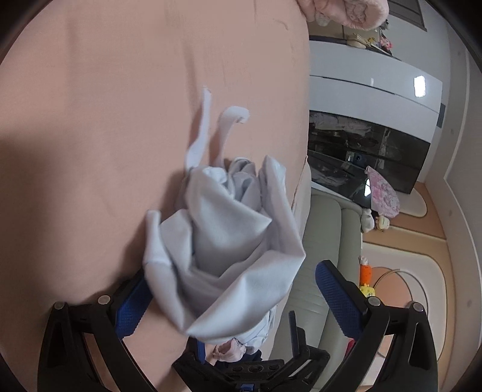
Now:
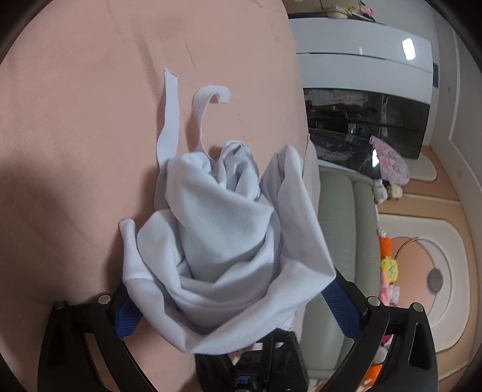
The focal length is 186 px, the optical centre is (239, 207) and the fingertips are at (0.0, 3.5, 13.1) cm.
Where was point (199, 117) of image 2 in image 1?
[223, 136]
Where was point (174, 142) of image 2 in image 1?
[199, 153]
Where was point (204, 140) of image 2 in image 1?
[223, 156]
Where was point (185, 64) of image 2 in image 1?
[219, 84]
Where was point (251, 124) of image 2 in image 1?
[260, 142]
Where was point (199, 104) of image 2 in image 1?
[224, 124]
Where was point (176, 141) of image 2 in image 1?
[201, 152]
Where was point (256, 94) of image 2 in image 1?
[269, 115]
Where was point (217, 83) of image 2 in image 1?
[241, 105]
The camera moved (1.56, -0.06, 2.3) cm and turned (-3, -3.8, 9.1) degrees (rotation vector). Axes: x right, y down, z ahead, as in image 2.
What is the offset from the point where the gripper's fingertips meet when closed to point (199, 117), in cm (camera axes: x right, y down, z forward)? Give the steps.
Match in image 1: (223, 136)
Lens distortion: noticeable, but triangulation still works here
Without the rotation = (223, 136) rotated by (3, 3.8, -9.1) degrees = (223, 128)
Parallax in x = 223 - 199 = 24 px
Pixels from centre = 223 - 239 = -16 px
Depth = (focal length × move right - pixels from centre × move ahead) / parallax = (186 × 1.56 - (-16) × 2.3) / 24 = (290.16 - (-36.8)) / 24 = 326.96 / 24 = 13.6 cm
Right of the camera ≈ -3.2 cm
Down from the camera ≈ -7.2 cm
Offset = (right, down, depth) - fingertips = (-3.2, -7.2, 13.6) - (0.0, 3.5, 13.1) = (-3.2, -10.7, 0.5) cm
Between the fingers? no
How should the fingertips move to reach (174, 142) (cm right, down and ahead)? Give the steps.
Match in image 1: (199, 153)
Lens distortion: too large to triangulate
Estimated depth ≈ 11.1 cm
Right of the camera ≈ -4.2 cm
Down from the camera ≈ -4.2 cm
Offset = (right, down, depth) - fingertips = (-4.2, -4.2, 11.1) - (0.0, 3.5, 13.1) = (-4.2, -7.7, -2.0) cm
Between the fingers? no
